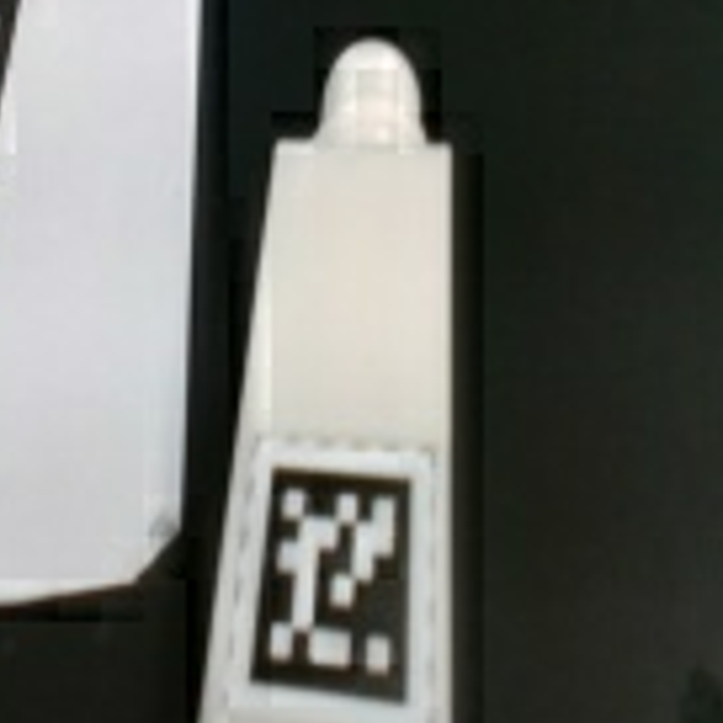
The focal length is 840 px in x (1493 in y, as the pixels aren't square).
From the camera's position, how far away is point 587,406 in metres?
0.16

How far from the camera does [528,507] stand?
0.506 feet

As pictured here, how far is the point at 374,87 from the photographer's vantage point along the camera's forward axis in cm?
16.1

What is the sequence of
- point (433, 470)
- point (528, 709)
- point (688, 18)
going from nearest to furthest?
point (433, 470) → point (528, 709) → point (688, 18)

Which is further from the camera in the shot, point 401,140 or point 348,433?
point 401,140

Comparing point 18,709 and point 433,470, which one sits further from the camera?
point 18,709

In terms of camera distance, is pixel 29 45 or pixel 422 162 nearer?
pixel 422 162

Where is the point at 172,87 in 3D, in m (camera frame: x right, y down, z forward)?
(-0.047, -0.039, 0.207)

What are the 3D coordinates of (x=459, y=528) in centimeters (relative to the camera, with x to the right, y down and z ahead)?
(1.7, 1.7, 15.2)

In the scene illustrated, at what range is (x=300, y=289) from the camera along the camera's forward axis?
0.13 metres

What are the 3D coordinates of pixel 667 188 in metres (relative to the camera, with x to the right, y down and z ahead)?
(0.065, -0.021, 0.187)

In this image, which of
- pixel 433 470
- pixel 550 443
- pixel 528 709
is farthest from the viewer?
pixel 550 443

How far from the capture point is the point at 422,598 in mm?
109

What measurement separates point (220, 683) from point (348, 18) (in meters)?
0.14

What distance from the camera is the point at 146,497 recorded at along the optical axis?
15.6 cm

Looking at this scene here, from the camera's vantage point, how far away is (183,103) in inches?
8.05

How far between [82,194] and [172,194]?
0.86 inches

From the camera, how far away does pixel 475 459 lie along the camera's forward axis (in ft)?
0.52

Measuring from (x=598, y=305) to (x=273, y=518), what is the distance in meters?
0.09

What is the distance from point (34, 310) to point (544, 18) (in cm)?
13.0

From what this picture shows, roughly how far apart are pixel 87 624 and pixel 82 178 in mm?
73

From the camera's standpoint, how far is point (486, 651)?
0.14 m

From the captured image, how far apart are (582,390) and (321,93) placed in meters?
0.08
